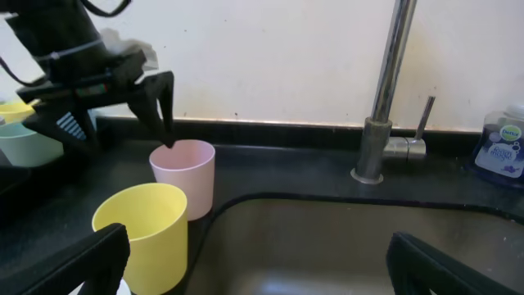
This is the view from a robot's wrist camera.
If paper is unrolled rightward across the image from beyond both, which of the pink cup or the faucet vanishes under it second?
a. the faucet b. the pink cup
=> a. the faucet
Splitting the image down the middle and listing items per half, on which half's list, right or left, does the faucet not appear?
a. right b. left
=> b. left
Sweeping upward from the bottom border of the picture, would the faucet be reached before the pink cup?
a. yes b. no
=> b. no
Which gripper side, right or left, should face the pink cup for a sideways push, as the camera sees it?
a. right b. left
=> b. left
